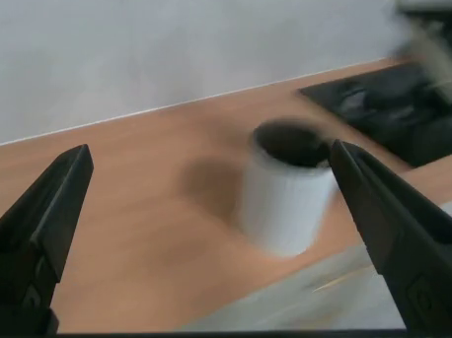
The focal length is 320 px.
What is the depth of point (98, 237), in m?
0.60
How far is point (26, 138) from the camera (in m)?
0.83
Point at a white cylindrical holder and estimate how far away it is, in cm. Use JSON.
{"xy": [289, 186], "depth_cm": 47.3}
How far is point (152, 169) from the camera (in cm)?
74.6
